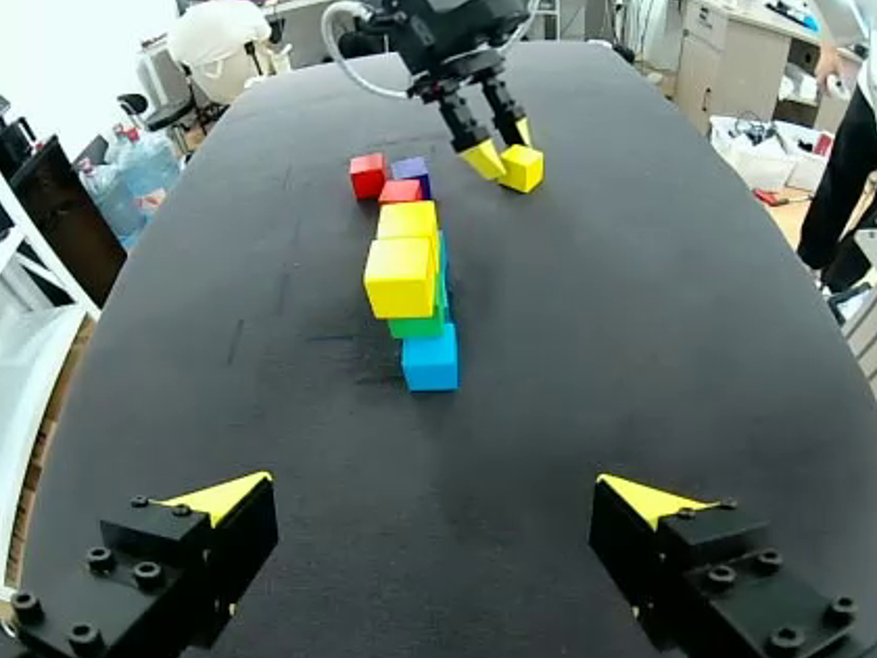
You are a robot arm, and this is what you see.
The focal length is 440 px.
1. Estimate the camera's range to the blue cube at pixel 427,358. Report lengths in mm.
About 249 millimetres.
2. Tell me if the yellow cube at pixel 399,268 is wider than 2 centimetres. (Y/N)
Y
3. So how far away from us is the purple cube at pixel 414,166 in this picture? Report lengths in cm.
The depth is 37.6 centimetres.
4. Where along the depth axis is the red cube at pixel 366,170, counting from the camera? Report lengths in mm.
Roughly 383 millimetres.
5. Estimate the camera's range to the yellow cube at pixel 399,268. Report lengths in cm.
Around 21.1 centimetres.
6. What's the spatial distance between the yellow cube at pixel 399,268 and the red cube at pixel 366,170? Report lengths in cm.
The distance is about 21.0 centimetres.
